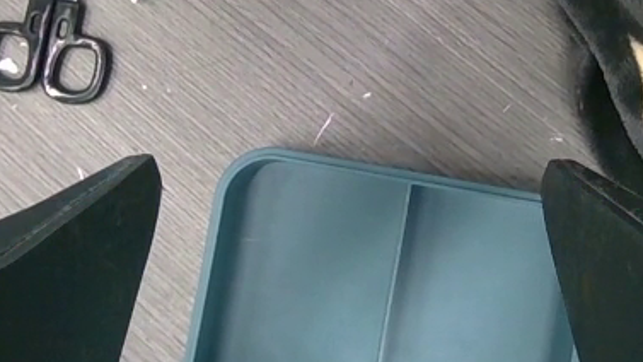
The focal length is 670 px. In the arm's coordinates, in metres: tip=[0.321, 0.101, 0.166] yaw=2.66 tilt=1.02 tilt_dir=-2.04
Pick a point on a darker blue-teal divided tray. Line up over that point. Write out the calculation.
Darker blue-teal divided tray: at (379, 340)
Going straight down, the gripper lands at: (361, 182)
Error right in the image ≈ 0.007 m
Error up in the image ≈ -0.068 m
Image right, in the arm's axes = (cos(yaw), sin(yaw)) = (cos(2.66), sin(2.66)) = (-0.886, 0.463)
Image up, in the arm's axes = (-sin(yaw), cos(yaw)) = (-0.463, -0.886)
Move = error right × image right + error up × image up = 0.007 × (-0.886, 0.463) + (-0.068) × (-0.463, -0.886) = (0.025, 0.063) m
New position = tip + move = (0.321, 0.101) + (0.025, 0.063) = (0.346, 0.164) m
Length of the move = √(0.025² + 0.063²) = 0.068 m
Lined up before the move (within 0.02 m)? 0.068 ≥ 0.02, so no
